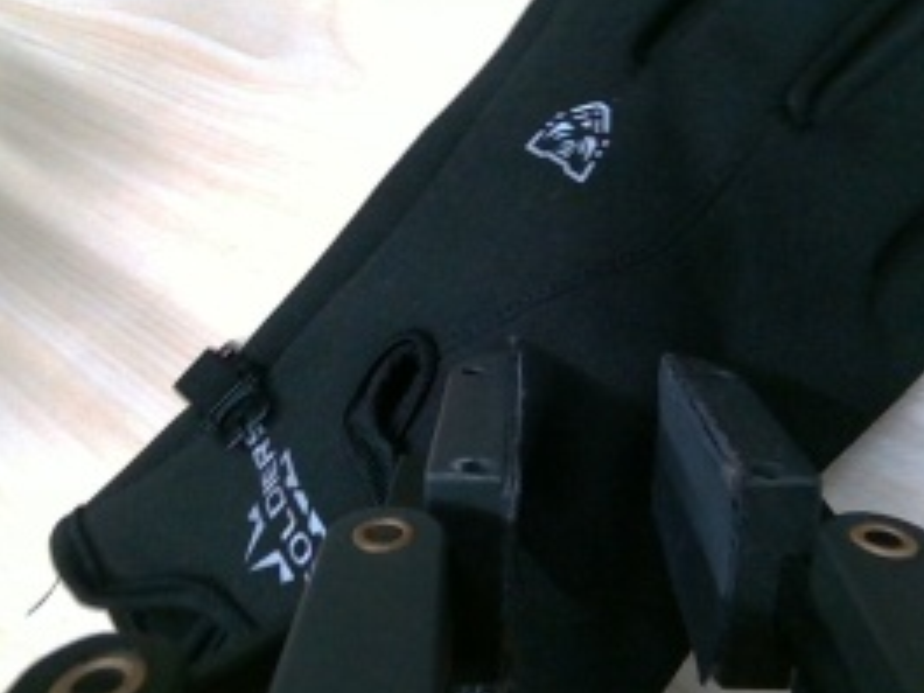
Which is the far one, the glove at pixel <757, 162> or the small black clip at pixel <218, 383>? small black clip
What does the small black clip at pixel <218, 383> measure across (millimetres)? 11
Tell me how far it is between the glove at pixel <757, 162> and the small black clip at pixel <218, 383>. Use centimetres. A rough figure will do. 9
